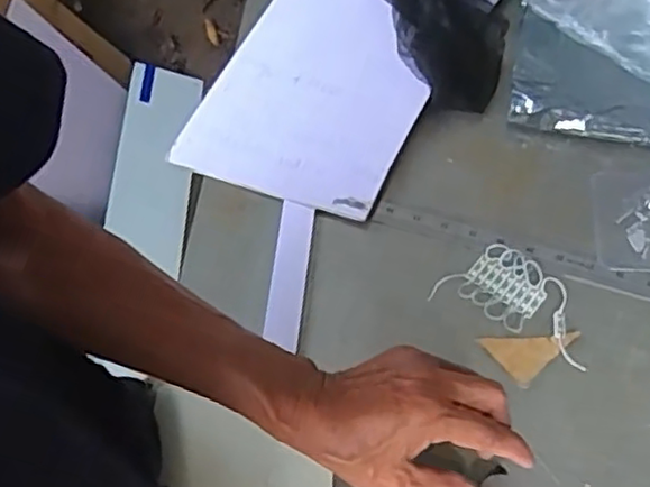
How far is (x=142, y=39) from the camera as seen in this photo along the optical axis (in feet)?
6.121

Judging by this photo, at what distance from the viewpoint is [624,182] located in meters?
0.624

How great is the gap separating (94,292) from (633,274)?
0.407 m

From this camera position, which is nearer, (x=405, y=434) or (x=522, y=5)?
(x=405, y=434)

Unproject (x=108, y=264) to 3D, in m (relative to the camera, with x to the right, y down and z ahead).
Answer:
(-0.124, 0.012, 0.447)

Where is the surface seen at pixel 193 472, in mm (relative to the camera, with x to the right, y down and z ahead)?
(-92, 164, 538)

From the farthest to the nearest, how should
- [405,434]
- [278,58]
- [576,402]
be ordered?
[278,58] > [576,402] > [405,434]

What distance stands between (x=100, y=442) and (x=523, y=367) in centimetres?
30.5

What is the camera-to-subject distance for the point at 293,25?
759mm

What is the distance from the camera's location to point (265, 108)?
709 mm

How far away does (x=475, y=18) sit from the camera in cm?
70.6

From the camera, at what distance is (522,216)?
0.621 meters

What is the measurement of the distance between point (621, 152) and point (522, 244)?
0.136m

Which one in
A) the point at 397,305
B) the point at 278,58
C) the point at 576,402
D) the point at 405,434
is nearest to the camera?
the point at 405,434

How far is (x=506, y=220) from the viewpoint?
62.1cm

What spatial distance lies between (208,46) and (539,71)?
1274 millimetres

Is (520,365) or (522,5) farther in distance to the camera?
(522,5)

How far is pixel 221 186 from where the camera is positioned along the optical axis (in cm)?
68.3

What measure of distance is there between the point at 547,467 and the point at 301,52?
1.491 feet

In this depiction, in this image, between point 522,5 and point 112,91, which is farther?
point 112,91

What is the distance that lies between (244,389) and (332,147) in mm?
286

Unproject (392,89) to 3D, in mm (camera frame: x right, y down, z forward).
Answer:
(64, -144, 686)

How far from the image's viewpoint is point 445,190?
0.645 metres
